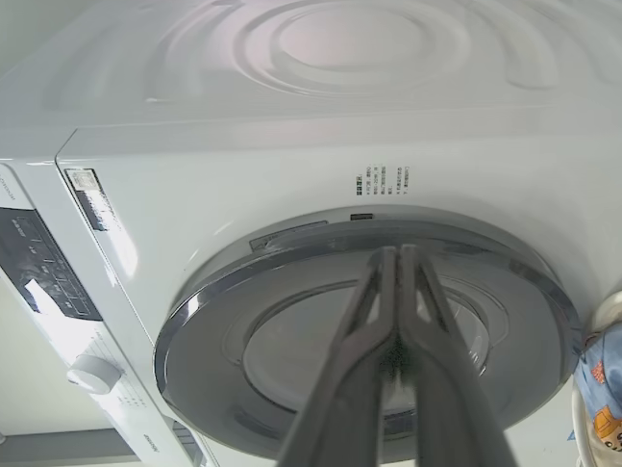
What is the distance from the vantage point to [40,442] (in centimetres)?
206.3

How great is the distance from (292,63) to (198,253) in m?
0.22

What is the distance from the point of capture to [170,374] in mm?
583

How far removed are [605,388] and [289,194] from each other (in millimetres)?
400

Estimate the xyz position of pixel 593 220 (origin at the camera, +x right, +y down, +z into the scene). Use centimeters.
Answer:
(28.4, -1.1, 43.7)

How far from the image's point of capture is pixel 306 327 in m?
0.57

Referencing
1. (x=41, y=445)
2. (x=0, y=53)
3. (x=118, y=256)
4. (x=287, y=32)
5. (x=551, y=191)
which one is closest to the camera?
(x=551, y=191)

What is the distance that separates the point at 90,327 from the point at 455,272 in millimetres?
422

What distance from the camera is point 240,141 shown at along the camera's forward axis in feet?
1.37

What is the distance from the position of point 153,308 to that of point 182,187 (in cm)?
18.4

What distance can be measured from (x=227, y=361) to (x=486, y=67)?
451mm

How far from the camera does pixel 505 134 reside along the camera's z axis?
0.39m

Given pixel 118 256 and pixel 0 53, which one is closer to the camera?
pixel 118 256

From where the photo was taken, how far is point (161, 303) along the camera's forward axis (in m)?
0.55

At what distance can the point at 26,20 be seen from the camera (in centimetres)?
125.8

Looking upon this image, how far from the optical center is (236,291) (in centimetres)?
48.1

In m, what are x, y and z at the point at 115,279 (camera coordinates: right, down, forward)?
(-0.196, 0.046, 0.529)

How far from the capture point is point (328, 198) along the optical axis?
434 millimetres

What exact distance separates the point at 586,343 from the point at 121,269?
52.6 centimetres

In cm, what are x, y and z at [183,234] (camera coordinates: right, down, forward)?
(-11.8, 0.0, 47.4)

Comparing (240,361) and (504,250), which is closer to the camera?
(504,250)

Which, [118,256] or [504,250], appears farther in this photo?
[118,256]

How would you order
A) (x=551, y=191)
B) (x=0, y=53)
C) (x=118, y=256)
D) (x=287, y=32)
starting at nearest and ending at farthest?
1. (x=551, y=191)
2. (x=118, y=256)
3. (x=287, y=32)
4. (x=0, y=53)
